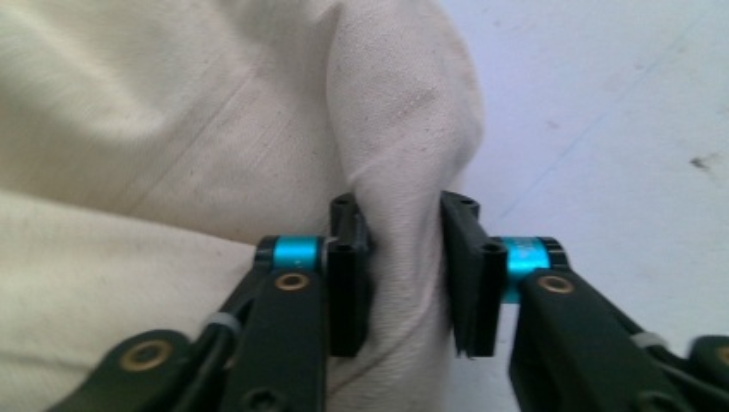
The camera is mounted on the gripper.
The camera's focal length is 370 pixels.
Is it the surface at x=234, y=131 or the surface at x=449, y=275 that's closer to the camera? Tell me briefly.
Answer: Should be the surface at x=449, y=275.
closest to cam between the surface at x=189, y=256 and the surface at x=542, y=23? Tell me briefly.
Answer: The nearer one is the surface at x=189, y=256.
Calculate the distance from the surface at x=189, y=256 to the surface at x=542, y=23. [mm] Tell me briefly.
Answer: I get 206 mm.
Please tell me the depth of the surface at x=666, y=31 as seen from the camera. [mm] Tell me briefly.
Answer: Its depth is about 197 mm.
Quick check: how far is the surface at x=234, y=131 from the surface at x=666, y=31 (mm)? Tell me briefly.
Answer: That's roughly 227 mm.
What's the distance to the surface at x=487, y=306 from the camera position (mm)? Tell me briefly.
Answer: I'd estimate 76 mm.
